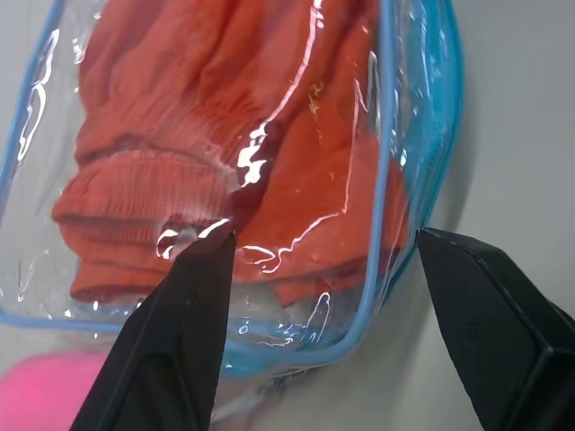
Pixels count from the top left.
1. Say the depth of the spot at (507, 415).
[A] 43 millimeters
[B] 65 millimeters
[B]
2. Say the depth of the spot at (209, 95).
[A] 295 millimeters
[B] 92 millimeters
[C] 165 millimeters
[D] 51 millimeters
[C]
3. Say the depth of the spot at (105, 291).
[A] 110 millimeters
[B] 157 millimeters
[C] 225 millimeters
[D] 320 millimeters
[B]
